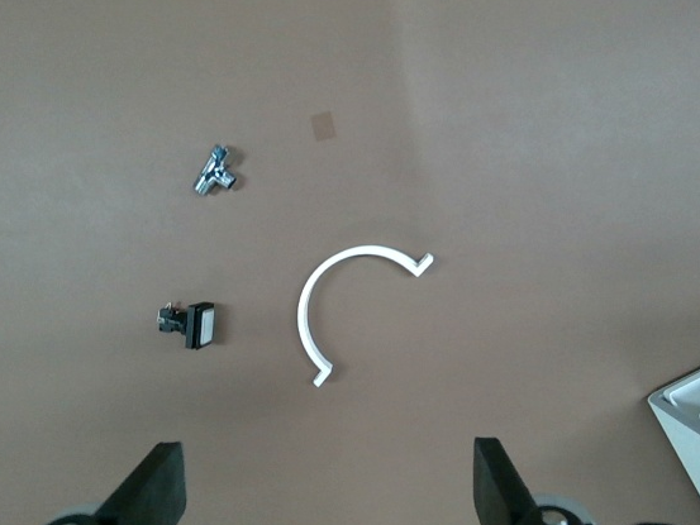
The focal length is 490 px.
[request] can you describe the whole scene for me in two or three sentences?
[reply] a few small parts are spread out on a plain brownish surface: a shiny metal t-shaped piece, a small black part with a pale face, and a white curved piece. two dark gripper fingers poke in from the bottom edge. part of a white and grey object shows at the right edge.
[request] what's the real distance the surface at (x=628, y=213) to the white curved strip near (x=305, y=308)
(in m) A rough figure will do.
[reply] 0.38 m
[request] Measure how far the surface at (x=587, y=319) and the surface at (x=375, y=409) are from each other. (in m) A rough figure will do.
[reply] 0.27 m
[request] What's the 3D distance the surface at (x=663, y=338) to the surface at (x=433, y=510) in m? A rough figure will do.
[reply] 0.34 m
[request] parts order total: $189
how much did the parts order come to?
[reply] $189
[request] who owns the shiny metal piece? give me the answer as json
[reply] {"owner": null, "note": "can't tell from the photo"}
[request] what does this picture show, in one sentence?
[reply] it's a view past a gripper's dark fingers of a few small parts lying on a plain brownish surface.
